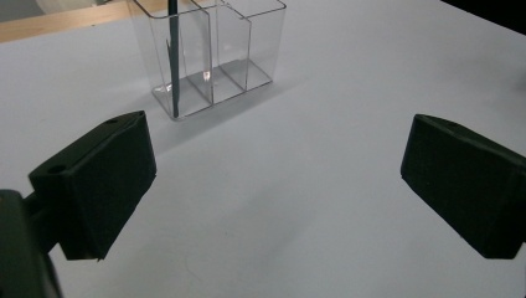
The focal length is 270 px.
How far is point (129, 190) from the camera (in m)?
0.076
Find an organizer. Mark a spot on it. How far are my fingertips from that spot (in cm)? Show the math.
Where the fingertips would meet: at (274, 137), depth ~ 10.8 cm
Organizer: at (227, 34), depth ~ 22.6 cm
Ahead = object depth - fingertip depth = 22.6 - 10.8 = 11.8 cm
Right of the fingertips ~ -3.4 cm
Down from the fingertips ~ -9.2 cm
Straight-line distance = sqrt(ahead**2 + right**2 + down**2) = sqrt(11.8**2 + (-3.4)**2 + (-9.2)**2) = 15.3 cm
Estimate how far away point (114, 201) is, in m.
0.069
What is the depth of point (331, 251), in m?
0.194
